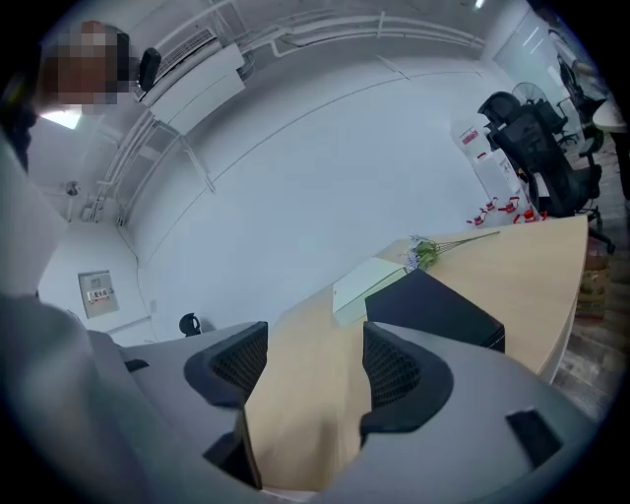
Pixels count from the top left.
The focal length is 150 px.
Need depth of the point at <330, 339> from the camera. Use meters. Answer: around 0.383 m
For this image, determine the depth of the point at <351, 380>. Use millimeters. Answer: around 208 mm
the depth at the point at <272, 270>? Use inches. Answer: around 45.3 in
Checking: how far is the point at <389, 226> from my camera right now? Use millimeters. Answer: around 1051 mm
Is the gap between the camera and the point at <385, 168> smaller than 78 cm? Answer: no
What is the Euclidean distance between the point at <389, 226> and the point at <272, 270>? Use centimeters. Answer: around 97.2 cm
